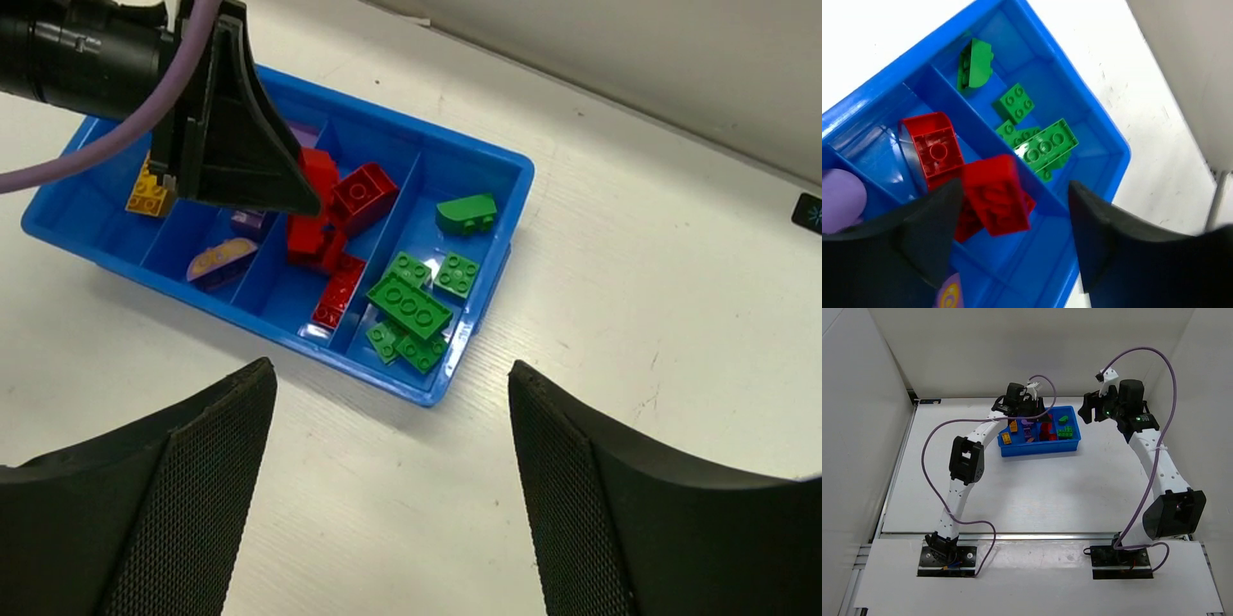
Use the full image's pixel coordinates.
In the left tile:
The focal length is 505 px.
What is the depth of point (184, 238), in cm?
42.7
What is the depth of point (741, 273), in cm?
43.1
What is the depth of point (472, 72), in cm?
49.1
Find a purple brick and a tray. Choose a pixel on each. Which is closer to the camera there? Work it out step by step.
Purple brick: pixel (220, 261), depth ≈ 41.3 cm
Tray: pixel (507, 159), depth ≈ 37.3 cm
Comparison: 37.3 < 41.3
Closer to the camera: tray
